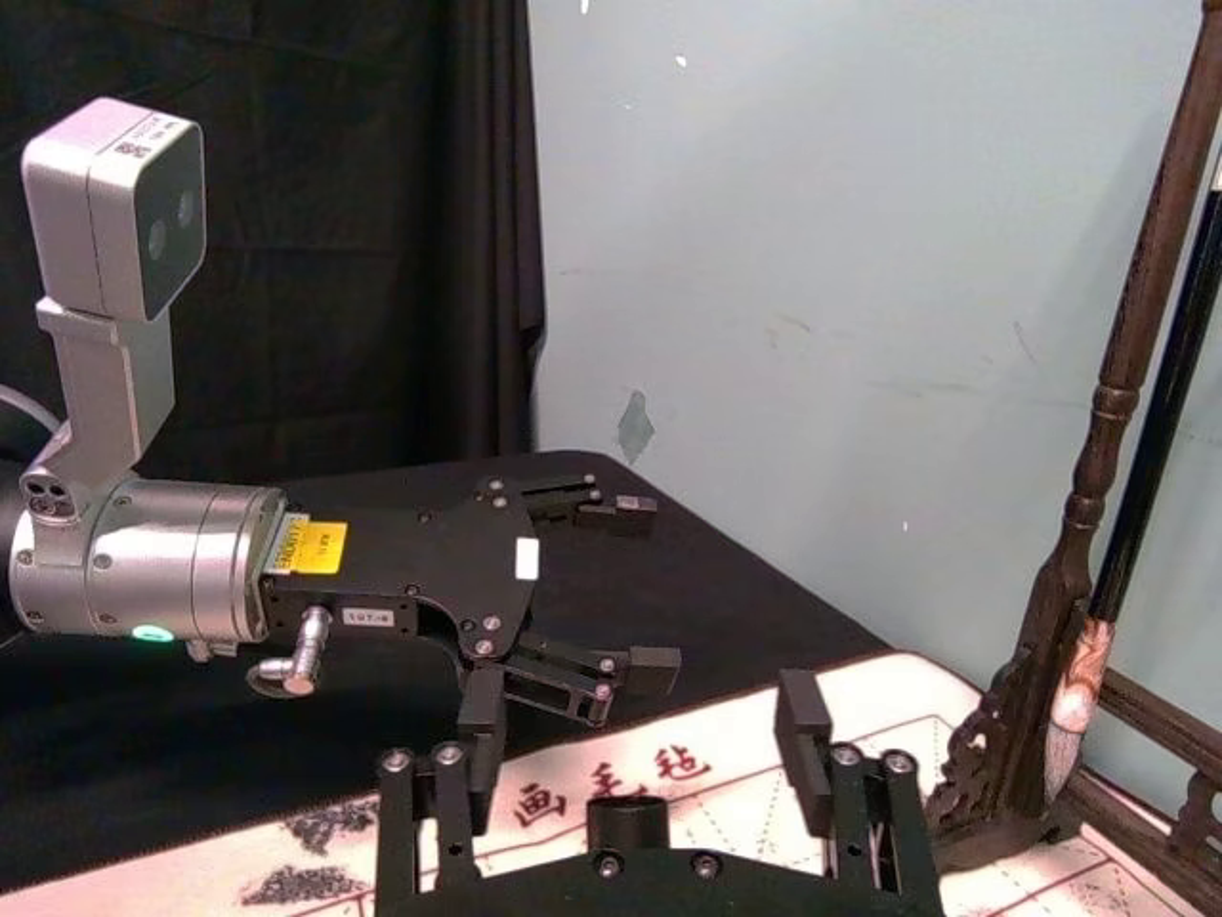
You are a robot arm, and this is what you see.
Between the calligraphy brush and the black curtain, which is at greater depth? black curtain
